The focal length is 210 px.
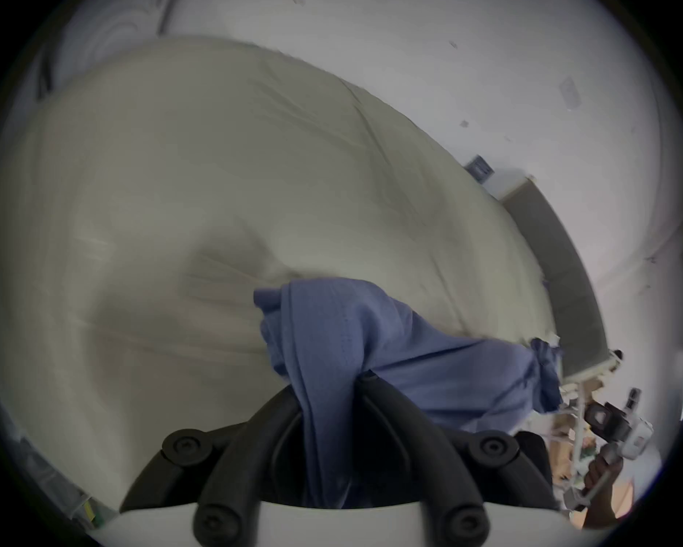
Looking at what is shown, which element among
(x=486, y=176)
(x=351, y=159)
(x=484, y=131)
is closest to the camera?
(x=351, y=159)

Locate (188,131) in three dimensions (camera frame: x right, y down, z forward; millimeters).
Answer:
(-160, -148, 143)

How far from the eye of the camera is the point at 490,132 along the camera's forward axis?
30.33 inches

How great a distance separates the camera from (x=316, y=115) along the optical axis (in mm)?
262

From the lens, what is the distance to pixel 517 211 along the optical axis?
0.95m

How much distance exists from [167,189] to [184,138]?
73 mm

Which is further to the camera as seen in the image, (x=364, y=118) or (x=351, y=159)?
(x=364, y=118)

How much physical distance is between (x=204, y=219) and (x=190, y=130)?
12.6cm

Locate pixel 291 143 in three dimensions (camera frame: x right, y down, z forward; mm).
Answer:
(-58, -149, 204)

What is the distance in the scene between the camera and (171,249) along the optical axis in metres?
0.11

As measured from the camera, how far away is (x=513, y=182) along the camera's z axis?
1.00 meters

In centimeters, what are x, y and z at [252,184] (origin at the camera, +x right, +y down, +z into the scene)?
(-7.8, -7.8, 16.0)

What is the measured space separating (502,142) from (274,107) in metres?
1.29

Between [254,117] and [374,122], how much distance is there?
0.29m

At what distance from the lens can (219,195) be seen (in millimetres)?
141

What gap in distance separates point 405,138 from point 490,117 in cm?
85.1

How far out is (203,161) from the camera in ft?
0.47

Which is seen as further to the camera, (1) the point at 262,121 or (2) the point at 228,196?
(1) the point at 262,121

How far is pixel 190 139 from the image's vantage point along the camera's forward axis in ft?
0.46

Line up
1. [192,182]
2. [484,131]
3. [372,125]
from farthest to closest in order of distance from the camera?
[484,131] > [372,125] > [192,182]

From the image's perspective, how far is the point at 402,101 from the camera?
733 millimetres

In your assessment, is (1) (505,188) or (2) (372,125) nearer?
(2) (372,125)

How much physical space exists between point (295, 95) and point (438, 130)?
0.93 meters
